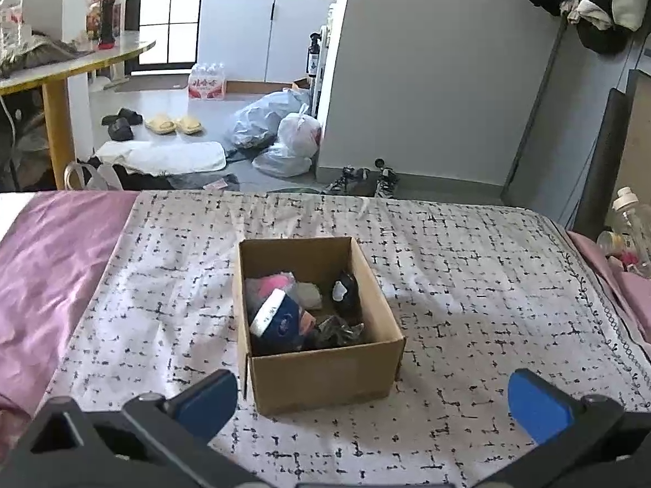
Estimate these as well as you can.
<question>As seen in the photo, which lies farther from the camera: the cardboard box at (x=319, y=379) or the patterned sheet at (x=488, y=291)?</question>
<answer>The patterned sheet sits farther back.</answer>
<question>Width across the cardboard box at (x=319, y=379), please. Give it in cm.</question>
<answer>roughly 16.5 cm</answer>
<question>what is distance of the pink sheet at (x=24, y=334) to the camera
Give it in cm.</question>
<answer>Maybe 42.5 cm.</answer>
